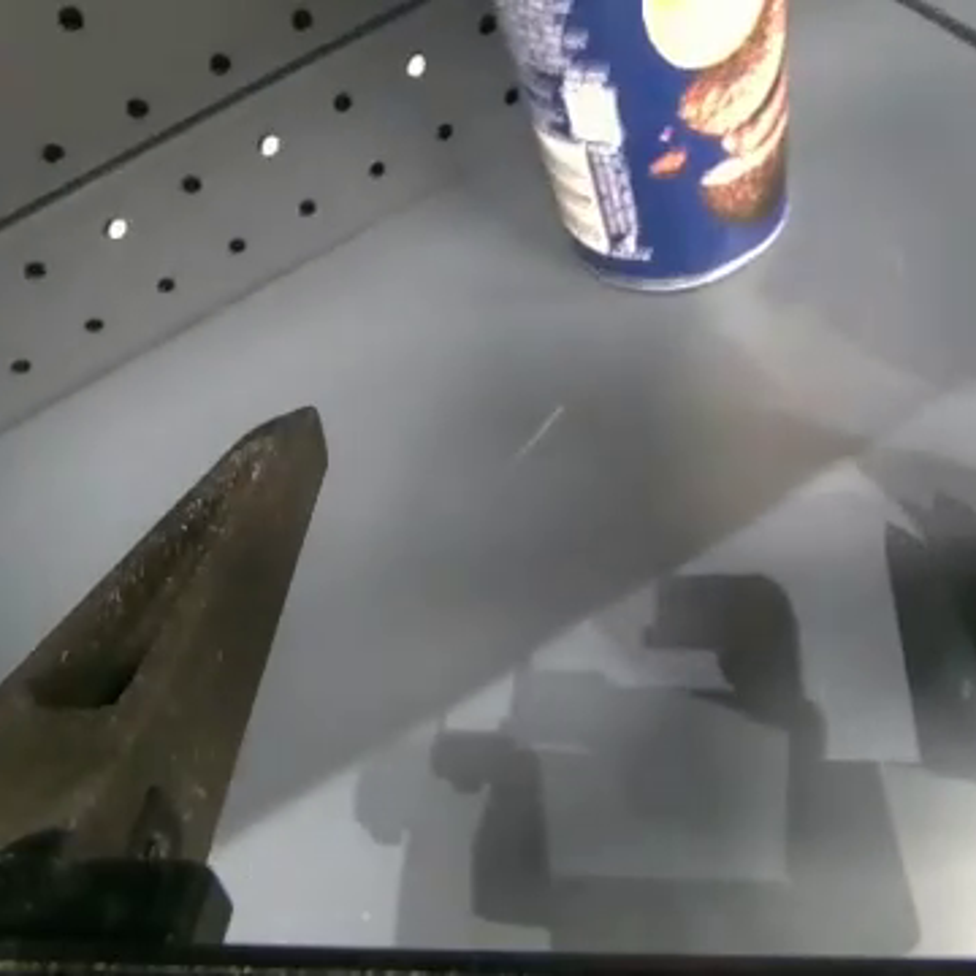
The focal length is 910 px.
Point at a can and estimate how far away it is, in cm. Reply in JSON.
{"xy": [649, 71], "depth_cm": 19.4}
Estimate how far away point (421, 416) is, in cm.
25.0
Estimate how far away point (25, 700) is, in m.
0.079
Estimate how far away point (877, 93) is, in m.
0.291
